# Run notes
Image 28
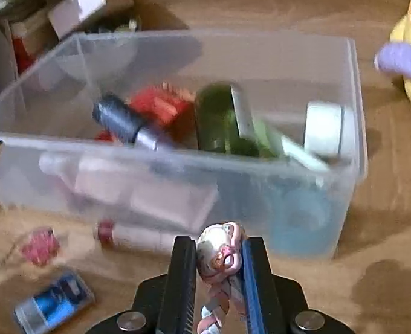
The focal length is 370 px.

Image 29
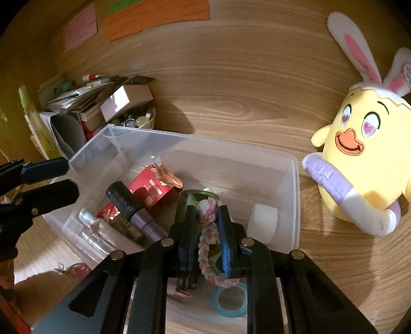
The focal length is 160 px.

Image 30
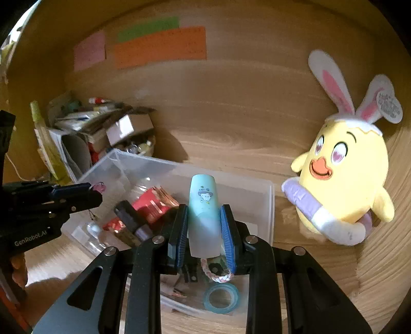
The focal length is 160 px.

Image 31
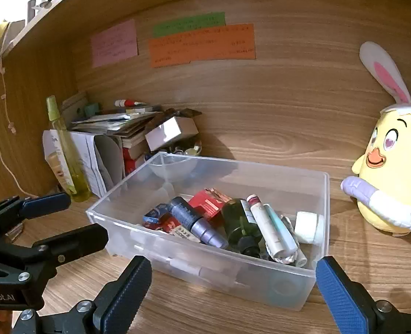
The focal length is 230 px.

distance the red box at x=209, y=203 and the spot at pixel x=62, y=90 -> Around 0.491 m
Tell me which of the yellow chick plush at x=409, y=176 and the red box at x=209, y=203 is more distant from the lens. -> The red box
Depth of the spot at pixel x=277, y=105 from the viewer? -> Around 0.362 m
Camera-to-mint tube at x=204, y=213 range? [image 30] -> Around 0.112 m
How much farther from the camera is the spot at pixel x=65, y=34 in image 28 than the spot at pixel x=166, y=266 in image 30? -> 0.306 m
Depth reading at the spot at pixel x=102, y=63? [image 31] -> Around 0.464 m
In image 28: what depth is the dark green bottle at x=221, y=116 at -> Around 0.252 m
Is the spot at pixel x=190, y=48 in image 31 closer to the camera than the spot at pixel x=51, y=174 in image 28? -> No
